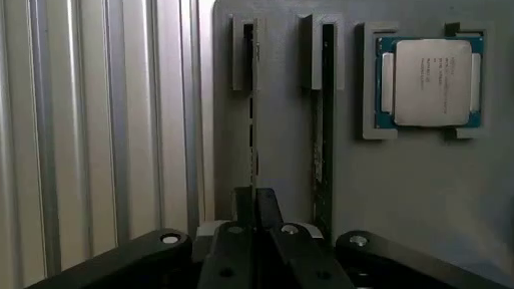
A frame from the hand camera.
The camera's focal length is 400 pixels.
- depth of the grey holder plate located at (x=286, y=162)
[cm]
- 20.5 centimetres, roughly.
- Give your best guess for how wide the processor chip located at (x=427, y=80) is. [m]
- It measures about 0.051 metres.
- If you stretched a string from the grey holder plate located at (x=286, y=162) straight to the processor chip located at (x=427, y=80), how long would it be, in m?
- About 0.080 metres, straight-line.
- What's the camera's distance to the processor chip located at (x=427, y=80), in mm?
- Roughly 189 millimetres.
